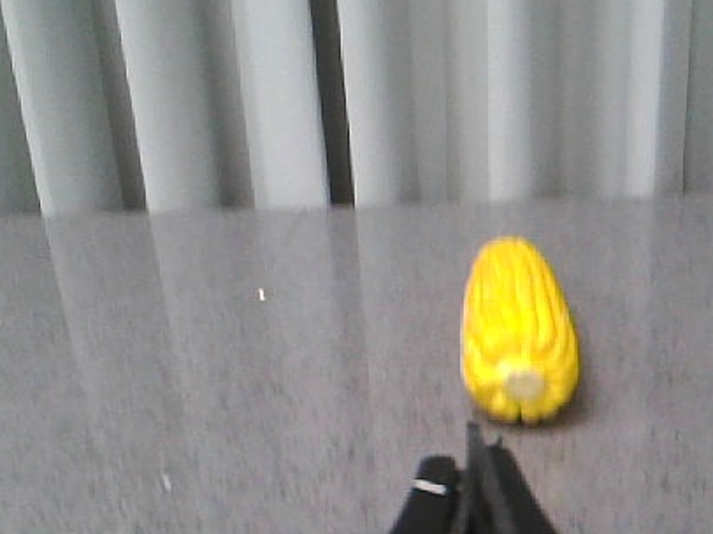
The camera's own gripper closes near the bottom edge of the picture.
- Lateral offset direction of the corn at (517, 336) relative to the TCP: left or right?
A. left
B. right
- B. right
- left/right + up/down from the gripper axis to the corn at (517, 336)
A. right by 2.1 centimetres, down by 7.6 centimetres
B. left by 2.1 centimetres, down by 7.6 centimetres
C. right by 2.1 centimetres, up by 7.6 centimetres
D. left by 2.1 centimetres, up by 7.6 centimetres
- A. right by 2.1 centimetres, down by 7.6 centimetres
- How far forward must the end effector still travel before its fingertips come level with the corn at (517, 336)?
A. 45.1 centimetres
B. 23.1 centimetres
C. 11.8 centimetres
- B. 23.1 centimetres
